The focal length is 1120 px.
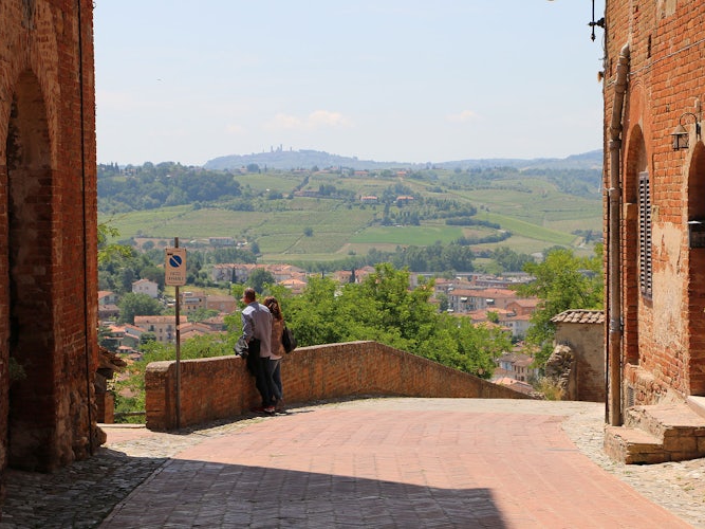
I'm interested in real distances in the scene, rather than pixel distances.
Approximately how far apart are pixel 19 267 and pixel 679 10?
23.6 feet

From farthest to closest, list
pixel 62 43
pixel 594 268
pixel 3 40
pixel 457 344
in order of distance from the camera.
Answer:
pixel 594 268
pixel 457 344
pixel 62 43
pixel 3 40

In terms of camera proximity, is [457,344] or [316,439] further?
[457,344]

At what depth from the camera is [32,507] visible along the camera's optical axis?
8.63 metres

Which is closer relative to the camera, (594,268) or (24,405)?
(24,405)

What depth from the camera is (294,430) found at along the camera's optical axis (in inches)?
534

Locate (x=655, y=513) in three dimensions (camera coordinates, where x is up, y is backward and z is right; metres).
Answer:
(-1.89, -8.54, 2.30)

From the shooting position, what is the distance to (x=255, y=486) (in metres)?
9.63

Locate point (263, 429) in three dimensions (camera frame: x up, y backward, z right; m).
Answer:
(-2.02, -13.78, -1.09)

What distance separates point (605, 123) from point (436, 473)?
23.9 ft

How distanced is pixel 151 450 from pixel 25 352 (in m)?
2.27

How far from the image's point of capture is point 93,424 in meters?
11.3

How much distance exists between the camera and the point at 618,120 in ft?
48.7

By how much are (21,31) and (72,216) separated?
219 cm

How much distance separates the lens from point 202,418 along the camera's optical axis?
1400 centimetres

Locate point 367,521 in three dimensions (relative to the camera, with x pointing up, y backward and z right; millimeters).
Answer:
(-1840, -8063, 106)

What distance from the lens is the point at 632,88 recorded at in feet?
46.7

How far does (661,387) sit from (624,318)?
1980 mm

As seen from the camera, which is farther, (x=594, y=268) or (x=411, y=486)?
(x=594, y=268)

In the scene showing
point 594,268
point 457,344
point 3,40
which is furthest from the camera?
point 594,268

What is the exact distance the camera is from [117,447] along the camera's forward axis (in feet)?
39.2

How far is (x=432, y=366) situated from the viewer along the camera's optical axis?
80.8 ft

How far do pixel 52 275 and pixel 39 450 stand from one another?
1570 millimetres
